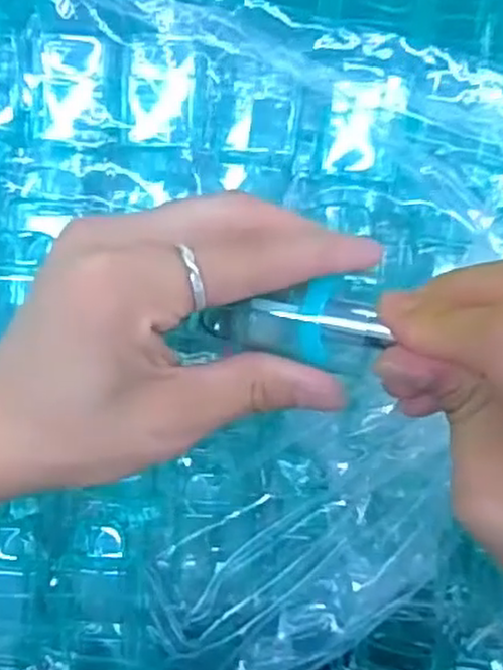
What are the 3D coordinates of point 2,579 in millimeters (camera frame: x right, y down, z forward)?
(-105, 103, 286)

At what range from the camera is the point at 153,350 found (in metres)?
0.220

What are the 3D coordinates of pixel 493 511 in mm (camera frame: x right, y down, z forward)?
(65, 49, 204)

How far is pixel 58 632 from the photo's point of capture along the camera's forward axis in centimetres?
28.4

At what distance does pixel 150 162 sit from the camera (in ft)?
1.007

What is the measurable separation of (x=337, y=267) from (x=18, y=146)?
154 millimetres

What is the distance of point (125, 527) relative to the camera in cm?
28.3

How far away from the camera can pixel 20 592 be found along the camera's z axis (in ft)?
0.940

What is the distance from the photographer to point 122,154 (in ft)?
1.001

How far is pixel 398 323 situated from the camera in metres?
0.217

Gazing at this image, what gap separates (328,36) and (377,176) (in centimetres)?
6.4

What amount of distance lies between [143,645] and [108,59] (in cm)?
23.6

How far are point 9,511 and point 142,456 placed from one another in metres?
0.095

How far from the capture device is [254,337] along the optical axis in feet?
0.840

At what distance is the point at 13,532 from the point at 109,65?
0.645ft

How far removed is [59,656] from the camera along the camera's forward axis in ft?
0.937

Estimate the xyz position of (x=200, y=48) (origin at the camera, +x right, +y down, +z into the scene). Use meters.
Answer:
(-0.022, -0.115, 0.294)

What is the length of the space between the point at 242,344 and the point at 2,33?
0.528 feet
